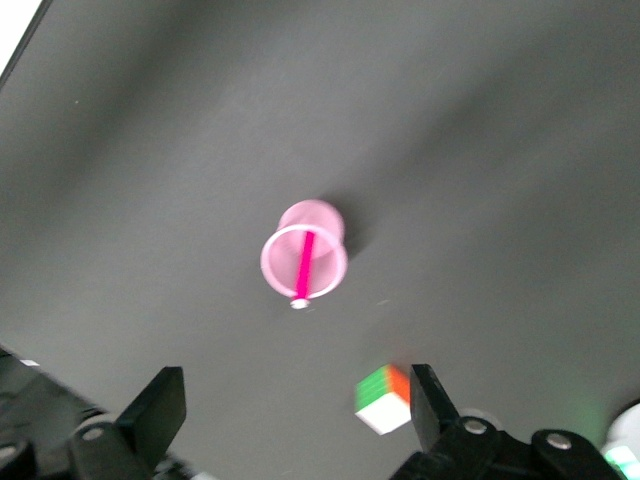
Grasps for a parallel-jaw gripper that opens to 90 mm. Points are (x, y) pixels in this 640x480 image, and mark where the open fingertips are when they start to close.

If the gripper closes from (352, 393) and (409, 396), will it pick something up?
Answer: Yes

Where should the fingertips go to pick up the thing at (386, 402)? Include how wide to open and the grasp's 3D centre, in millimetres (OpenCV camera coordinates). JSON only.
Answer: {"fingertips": [[355, 388], [409, 405]], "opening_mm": 90, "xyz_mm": [91, 232, 589]}

